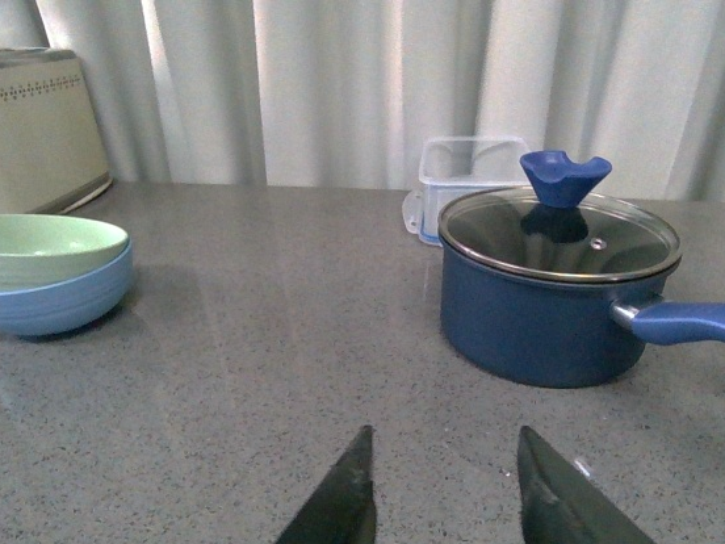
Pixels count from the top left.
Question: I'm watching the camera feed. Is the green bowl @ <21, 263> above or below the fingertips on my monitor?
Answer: The green bowl @ <21, 263> appears above the fingertips in the photo.

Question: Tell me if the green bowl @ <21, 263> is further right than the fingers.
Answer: no

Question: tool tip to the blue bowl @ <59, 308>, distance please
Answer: I'd put it at 15.1 inches.

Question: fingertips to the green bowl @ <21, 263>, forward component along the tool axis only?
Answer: 10.1 inches in the pointing direction.

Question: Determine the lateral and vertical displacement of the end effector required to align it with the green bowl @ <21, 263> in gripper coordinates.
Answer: It's 10.6 inches to the left and 3.0 inches down in the gripper's frame.

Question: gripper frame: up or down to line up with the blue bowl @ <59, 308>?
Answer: In the gripper frame, pointing straight at the blue bowl @ <59, 308> requires the gripper to move down.

